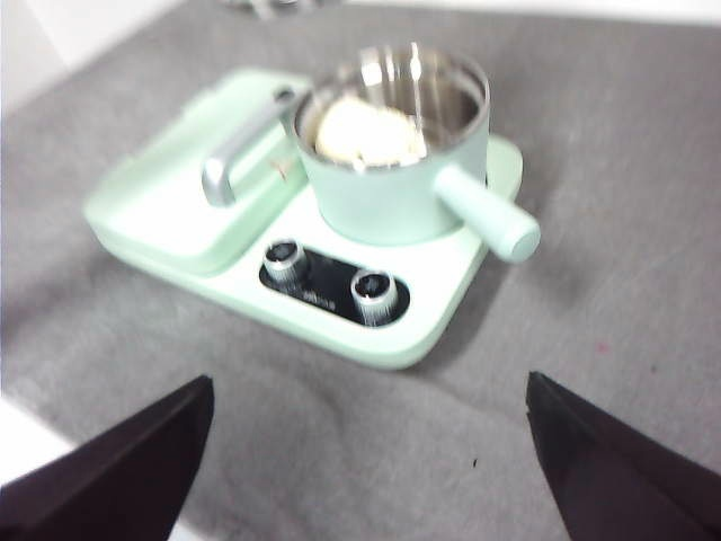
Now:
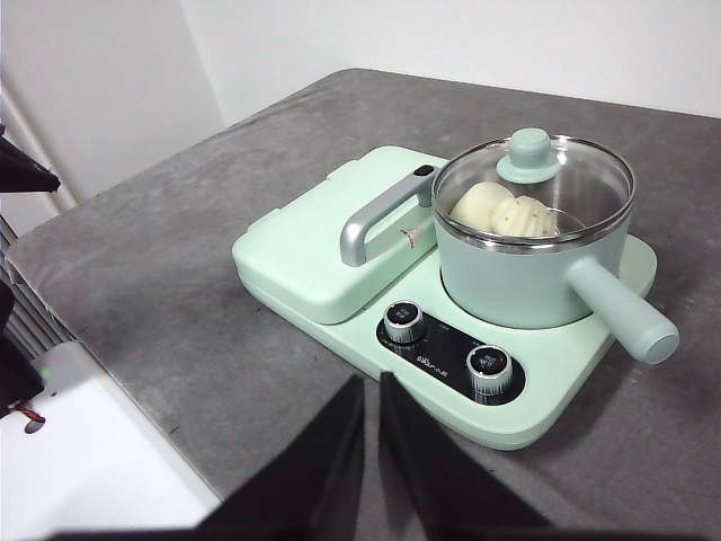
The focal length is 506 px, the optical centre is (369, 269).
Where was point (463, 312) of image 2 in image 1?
[344, 239]
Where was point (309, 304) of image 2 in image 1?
[182, 259]
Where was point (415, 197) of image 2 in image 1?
[280, 127]
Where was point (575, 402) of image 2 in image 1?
[461, 310]
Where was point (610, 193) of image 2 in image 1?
[467, 101]
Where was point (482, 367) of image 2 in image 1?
[367, 293]
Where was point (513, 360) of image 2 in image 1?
[395, 280]
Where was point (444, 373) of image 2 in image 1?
[332, 306]
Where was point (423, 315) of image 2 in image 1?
[303, 251]
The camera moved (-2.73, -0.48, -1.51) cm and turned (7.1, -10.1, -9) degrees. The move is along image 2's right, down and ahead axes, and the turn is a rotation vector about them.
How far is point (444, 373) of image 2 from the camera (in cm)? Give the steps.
Match in image 1: (332, 306)
Lens distortion: small
Without the rotation = (332, 306) rotated by (-7.1, 10.1, 9) degrees = (411, 371)
Parallax in x = 411 - 444 = -33 px
Pixels from centre = 411 - 369 = 42 px
Depth = (focal length * move right - pixels from centre * move ahead) / parallax = (506 * (-2.73) - 42 * (-1.51)) / (-33) = (-1381.38 - (-63.42)) / (-33) = -1317.96 / (-33) = 39.9 cm
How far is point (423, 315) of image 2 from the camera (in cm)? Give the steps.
Match in image 1: (303, 251)
Lens distortion: small
Without the rotation = (303, 251) rotated by (-7.1, 10.1, 9) degrees = (391, 311)
Parallax in x = 391 - 423 = -32 px
Pixels from centre = 391 - 369 = 22 px
Depth = (focal length * move right - pixels from centre * move ahead) / parallax = (506 * (-2.73) - 22 * (-1.51)) / (-32) = (-1381.38 - (-33.22)) / (-32) = -1348.16 / (-32) = 42.1 cm
